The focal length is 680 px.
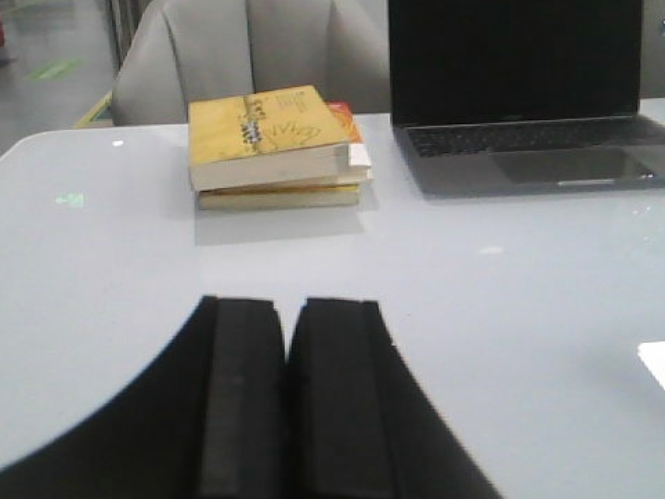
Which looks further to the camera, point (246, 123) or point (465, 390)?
point (246, 123)

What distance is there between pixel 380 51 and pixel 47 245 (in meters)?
0.666

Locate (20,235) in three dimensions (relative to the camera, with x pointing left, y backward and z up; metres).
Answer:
(0.280, -0.597, 0.012)

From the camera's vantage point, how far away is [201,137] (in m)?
0.633

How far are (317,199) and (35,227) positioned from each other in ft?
0.855

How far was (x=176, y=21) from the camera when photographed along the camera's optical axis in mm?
1070

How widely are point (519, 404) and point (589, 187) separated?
32.3 cm

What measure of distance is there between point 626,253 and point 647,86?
623 mm

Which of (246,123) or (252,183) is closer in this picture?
(252,183)

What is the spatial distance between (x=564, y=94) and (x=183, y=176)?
0.459 meters

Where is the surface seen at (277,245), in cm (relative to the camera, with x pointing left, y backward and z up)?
(4.6, -56.6, 0.3)

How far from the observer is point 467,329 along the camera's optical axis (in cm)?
45.6

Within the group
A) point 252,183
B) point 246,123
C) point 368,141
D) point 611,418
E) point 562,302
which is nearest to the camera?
point 611,418

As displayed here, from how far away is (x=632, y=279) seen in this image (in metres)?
0.508

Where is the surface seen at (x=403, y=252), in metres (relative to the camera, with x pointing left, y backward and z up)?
(-0.056, -0.551, -0.002)

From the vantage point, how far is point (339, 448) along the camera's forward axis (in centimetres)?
7.8

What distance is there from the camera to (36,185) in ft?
2.276

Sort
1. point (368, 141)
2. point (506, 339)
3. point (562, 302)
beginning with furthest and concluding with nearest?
point (368, 141)
point (562, 302)
point (506, 339)

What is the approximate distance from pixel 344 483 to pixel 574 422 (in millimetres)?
338

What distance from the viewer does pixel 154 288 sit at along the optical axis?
509 millimetres

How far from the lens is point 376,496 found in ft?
0.234

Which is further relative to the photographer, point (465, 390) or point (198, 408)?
point (465, 390)

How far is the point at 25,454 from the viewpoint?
1.183ft
